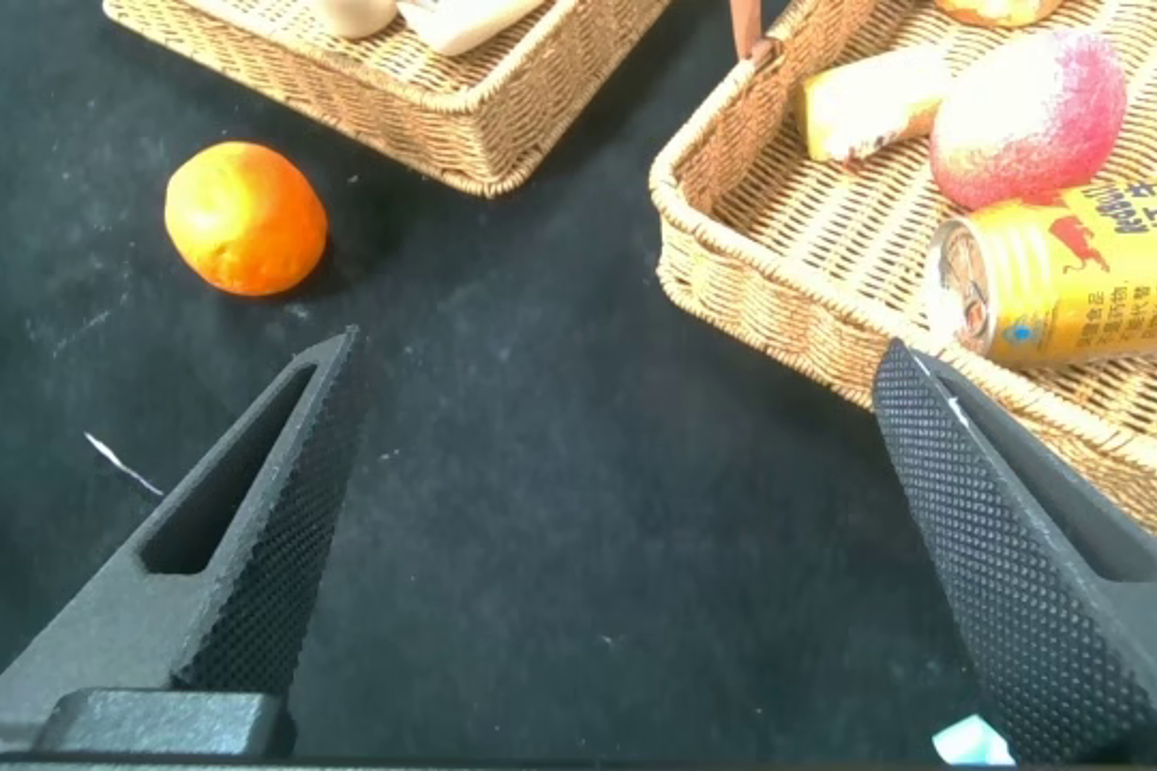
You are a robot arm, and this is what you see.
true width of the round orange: 0.070 meters
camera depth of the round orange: 0.325 meters
